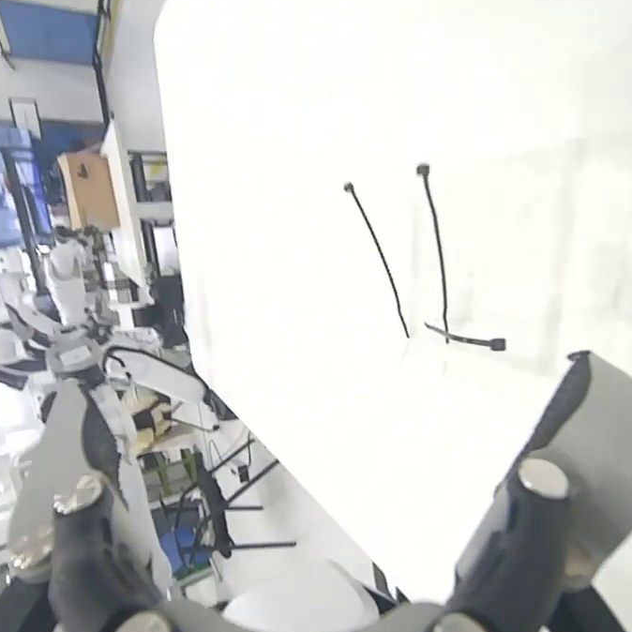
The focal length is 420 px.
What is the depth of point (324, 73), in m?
0.292
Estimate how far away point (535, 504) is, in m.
0.074
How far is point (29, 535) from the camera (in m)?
0.082
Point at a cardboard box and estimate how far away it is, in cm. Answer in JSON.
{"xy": [86, 172], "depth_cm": 187.8}
